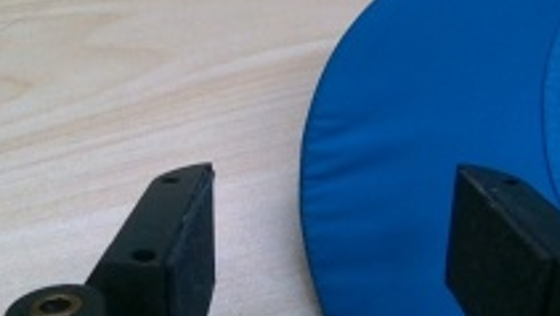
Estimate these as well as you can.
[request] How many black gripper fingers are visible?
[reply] Two fingers
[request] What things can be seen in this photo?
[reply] A blue fabric item with a curved edge, a pale wood-grain surface and black gripper fingers are in view.
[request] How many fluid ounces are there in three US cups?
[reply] There are 24 US fluid ounces in three US cups.
[request] Out of the surface at <349, 240> and the surface at <553, 35>, which one is the farther away?
[reply] Comparing how far the surface at <349, 240> and the surface at <553, 35> are from the camera, the farther is the surface at <553, 35>.
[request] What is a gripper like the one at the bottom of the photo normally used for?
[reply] It is normally used to grasp and hold objects so they can be picked up or moved.
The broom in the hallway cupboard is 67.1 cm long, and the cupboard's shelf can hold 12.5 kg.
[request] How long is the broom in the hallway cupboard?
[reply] 67.1 cm
